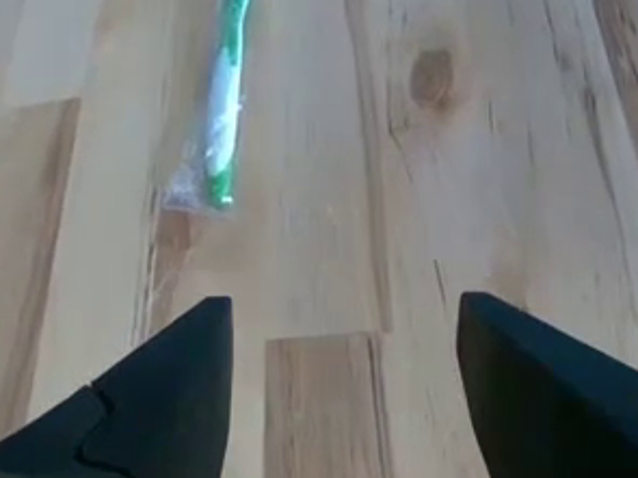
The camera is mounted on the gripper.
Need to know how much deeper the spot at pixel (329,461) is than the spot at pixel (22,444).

6.3 inches

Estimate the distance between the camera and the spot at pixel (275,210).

10.4 inches

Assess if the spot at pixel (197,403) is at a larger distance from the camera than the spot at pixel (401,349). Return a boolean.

false

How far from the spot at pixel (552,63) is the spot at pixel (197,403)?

9.0 inches

